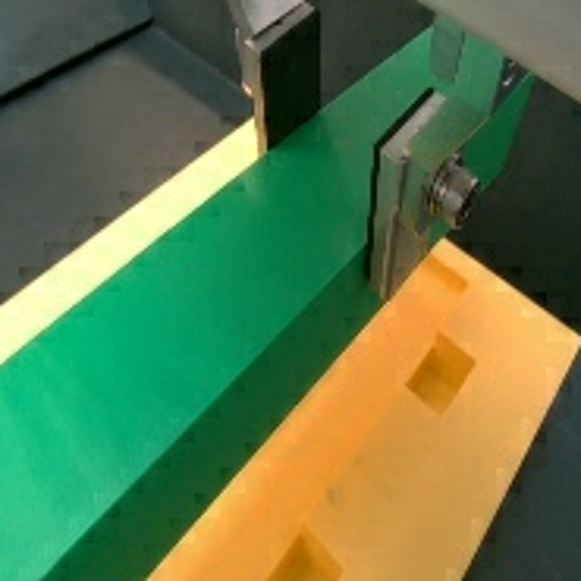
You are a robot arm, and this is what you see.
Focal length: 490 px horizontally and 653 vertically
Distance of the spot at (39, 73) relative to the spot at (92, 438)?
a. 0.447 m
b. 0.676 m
a
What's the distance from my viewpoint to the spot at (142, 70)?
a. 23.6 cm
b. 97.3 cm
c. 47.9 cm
c
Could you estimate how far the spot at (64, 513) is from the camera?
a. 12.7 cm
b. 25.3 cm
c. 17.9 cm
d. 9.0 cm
d
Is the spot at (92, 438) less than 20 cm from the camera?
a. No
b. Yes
b
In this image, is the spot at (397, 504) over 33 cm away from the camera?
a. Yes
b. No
b
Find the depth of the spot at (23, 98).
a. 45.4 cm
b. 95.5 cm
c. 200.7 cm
a
